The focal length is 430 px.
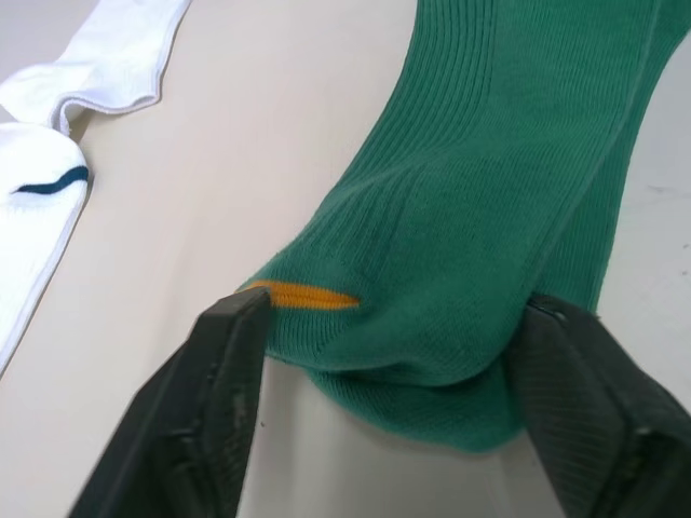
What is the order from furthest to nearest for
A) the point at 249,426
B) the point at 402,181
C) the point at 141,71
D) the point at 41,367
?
the point at 141,71
the point at 41,367
the point at 402,181
the point at 249,426

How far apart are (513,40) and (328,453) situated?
0.124 meters

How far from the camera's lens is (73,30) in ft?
1.009

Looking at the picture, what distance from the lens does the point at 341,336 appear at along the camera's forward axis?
0.296 feet

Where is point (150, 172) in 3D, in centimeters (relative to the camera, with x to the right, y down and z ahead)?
(-9.3, -3.9, 20.2)

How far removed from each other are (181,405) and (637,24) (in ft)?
0.506

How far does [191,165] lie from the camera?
0.194 metres

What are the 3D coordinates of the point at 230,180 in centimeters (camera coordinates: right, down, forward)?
(-4.8, -3.1, 17.9)

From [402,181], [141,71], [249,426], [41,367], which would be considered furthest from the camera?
[141,71]

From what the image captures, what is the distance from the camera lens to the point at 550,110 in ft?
0.363

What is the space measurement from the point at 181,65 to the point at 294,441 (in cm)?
21.3

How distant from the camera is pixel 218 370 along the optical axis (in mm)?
62

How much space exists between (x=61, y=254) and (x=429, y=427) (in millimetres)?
189

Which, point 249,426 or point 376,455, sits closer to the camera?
point 249,426

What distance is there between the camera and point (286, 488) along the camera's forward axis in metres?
0.111

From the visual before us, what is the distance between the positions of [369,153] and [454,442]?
7.7 centimetres

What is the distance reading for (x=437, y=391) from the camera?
0.088 m

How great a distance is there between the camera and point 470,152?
0.106 m

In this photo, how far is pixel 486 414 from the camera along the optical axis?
8.4 cm

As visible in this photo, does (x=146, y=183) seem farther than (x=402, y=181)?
Yes

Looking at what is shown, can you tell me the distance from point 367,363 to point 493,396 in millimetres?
26

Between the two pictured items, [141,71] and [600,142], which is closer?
[600,142]

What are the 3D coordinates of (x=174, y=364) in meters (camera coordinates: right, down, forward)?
(-0.026, 0.017, 0.064)
